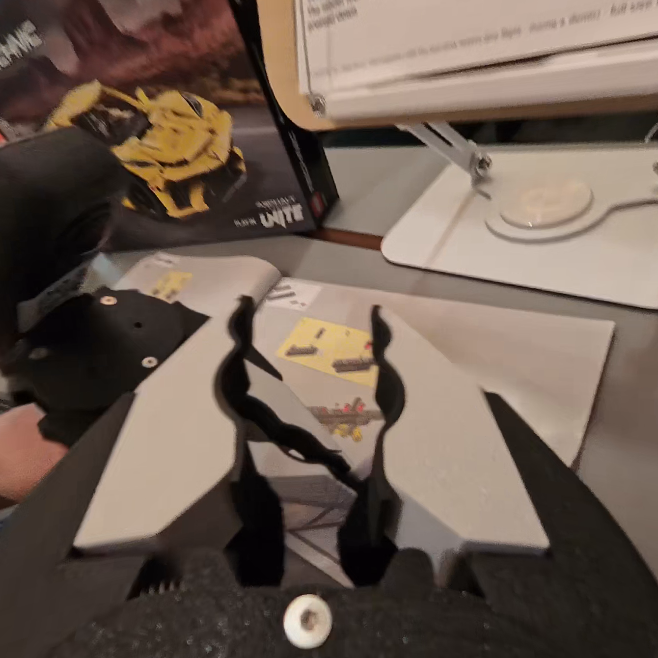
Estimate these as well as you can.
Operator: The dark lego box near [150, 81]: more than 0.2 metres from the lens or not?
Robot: yes
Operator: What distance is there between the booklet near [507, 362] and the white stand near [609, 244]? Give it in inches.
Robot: 4.6
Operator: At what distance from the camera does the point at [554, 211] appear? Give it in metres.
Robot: 0.307
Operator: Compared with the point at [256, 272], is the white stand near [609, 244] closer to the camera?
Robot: yes
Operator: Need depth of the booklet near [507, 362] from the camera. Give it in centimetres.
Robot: 24.0
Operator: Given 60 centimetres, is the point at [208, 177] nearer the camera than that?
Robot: yes
